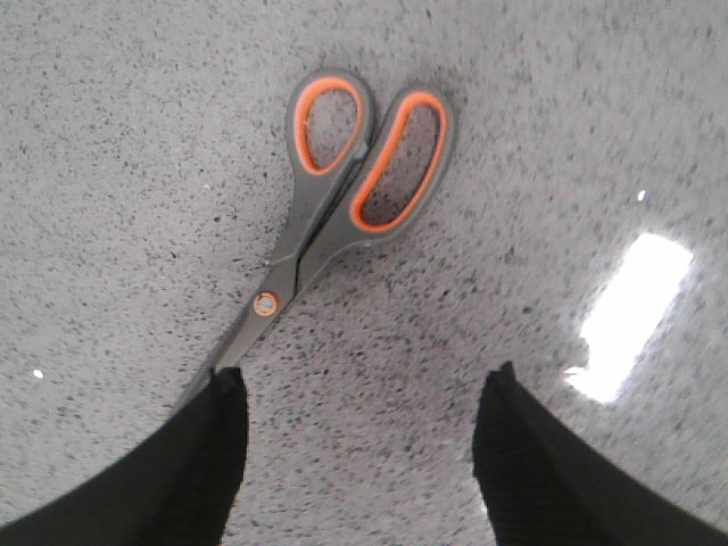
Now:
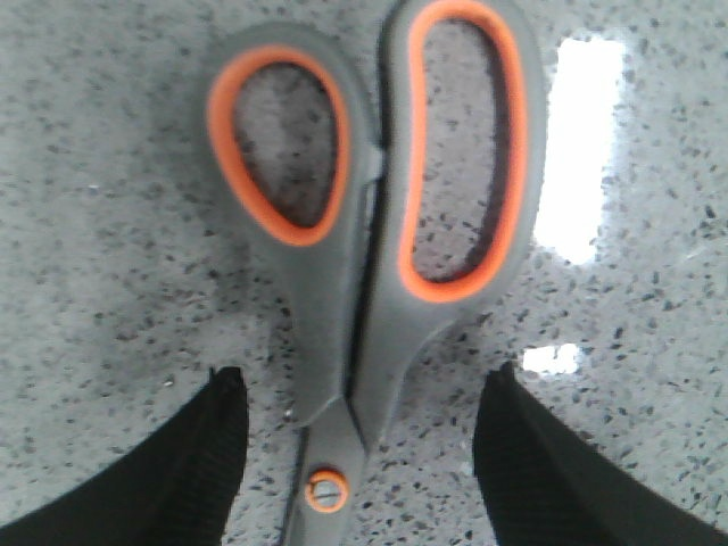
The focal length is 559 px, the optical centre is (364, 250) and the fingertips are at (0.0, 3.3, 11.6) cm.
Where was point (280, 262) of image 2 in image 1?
[299, 178]
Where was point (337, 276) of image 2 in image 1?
[321, 195]
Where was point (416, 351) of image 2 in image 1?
[341, 249]
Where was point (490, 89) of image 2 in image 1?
[433, 144]
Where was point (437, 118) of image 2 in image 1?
[402, 147]
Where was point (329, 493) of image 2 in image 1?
[266, 304]
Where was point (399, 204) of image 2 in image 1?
[364, 174]
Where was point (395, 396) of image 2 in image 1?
[321, 268]
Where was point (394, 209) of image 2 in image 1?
[360, 175]
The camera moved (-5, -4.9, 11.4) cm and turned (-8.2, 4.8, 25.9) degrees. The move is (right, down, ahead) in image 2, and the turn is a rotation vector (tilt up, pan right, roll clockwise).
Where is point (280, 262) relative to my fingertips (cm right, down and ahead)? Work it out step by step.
Same point in image 1: (299, 178)
Lens distortion: small
Corrected for the turn = (299, 178) rotated by (8.2, -4.8, -25.9) degrees = (206, 144)
Disparity in y = 144 - 262 = -118 px
Pixels from centre = 144 - 250 = -106 px
Depth = (focal length * move down - pixels from centre * move ahead) / disparity = (559 * (-4.9) - (-106) * 11.4) / (-118) = (-2739.1 - (-1208.4)) / (-118) = -1530.7 / (-118) = 13.0 cm
Right of the camera = (x - centre x) * depth / focal length = (280 - 364) * 13.0 / 559 = -2.0 cm
Down from the camera = (y - centre y) * depth / focal length = (262 - 250) * 13.0 / 559 = 0.3 cm
Offset = (right, down, depth) - fingertips = (-2.0, 0.3, 13.0) - (0.0, 3.3, 11.6) = (-2.0, -3.0, 1.4) cm
Between the fingers? no
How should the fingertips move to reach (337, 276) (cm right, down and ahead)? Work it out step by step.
Same point in image 1: (321, 195)
Lens distortion: small
Corrected for the turn = (321, 195) rotated by (8.2, -4.8, -25.9) degrees = (235, 150)
Disparity in y = 150 - 276 = -126 px
Pixels from centre = 150 - 250 = -100 px
Depth = (focal length * move down - pixels from centre * move ahead) / disparity = (559 * (-4.9) - (-100) * 11.4) / (-126) = (-2739.1 - (-1140)) / (-126) = -1599.1 / (-126) = 12.7 cm
Right of the camera = (x - centre x) * depth / focal length = (337 - 364) * 12.7 / 559 = -0.6 cm
Down from the camera = (y - centre y) * depth / focal length = (276 - 250) * 12.7 / 559 = 0.6 cm
Offset = (right, down, depth) - fingertips = (-0.6, 0.6, 12.7) - (0.0, 3.3, 11.6) = (-0.6, -2.7, 1.1) cm
Between the fingers? no
